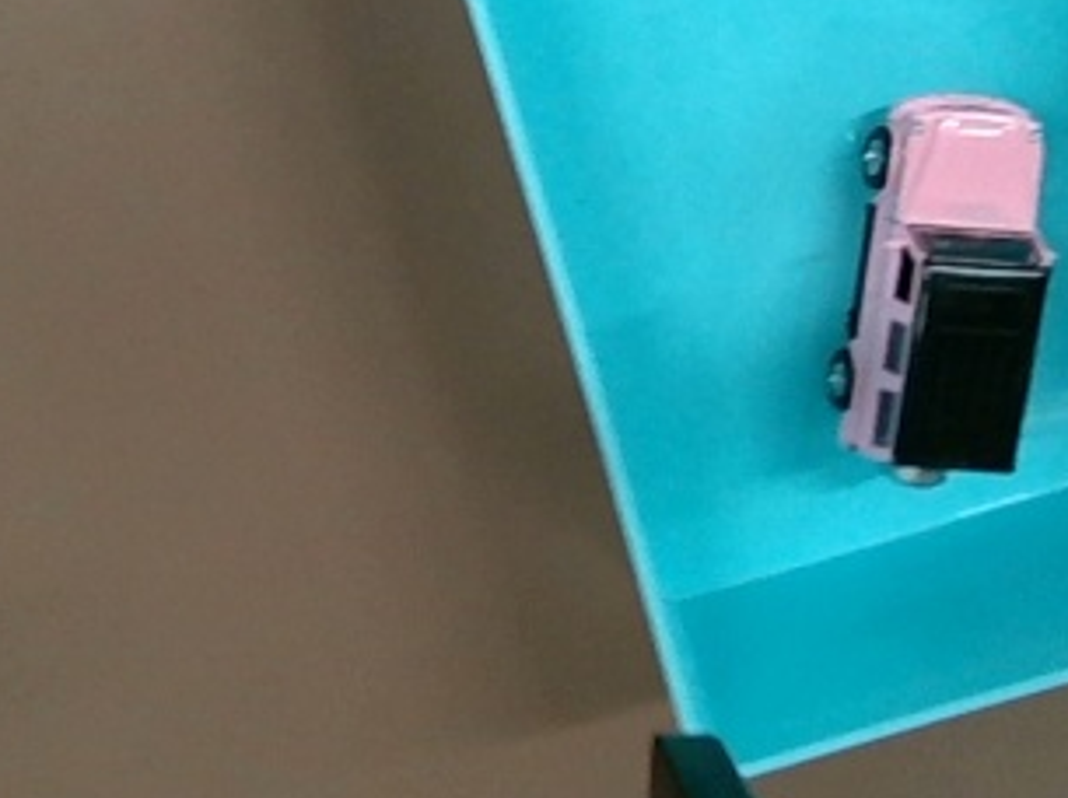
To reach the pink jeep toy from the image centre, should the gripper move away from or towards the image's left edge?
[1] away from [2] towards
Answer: [1] away from
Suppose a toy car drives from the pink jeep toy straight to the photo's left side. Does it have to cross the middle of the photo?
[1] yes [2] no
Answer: [1] yes
